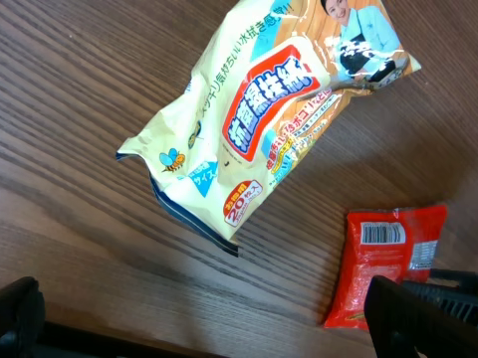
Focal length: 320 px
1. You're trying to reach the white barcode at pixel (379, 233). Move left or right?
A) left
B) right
B
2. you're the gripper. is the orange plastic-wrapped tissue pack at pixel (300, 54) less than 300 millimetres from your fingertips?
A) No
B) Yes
B
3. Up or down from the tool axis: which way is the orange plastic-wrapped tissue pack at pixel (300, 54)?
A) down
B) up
B
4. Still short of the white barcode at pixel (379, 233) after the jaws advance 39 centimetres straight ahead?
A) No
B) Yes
A
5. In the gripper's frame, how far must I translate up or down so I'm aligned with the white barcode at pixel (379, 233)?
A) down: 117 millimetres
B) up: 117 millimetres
A
